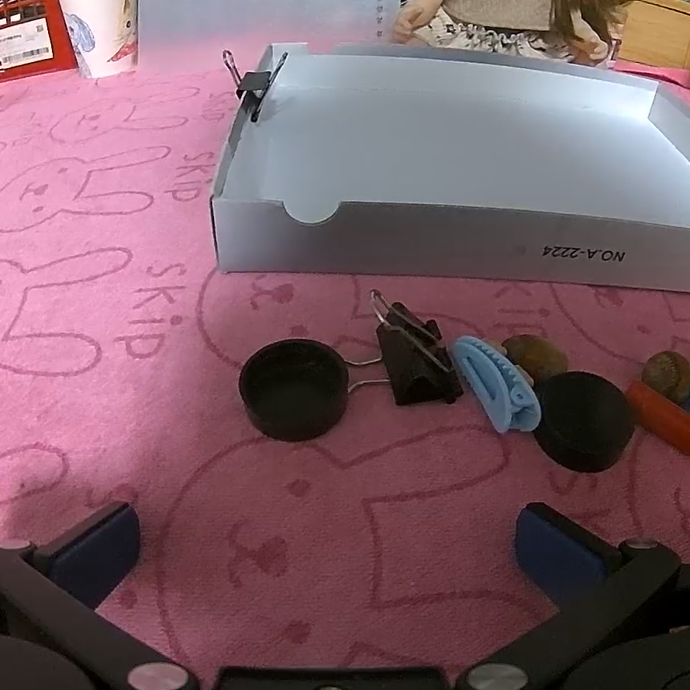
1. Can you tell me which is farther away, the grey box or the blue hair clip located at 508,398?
The grey box
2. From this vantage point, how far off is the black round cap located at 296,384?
About 18.1 cm
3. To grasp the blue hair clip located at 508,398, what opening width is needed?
About 1.6 cm
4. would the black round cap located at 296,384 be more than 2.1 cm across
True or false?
True
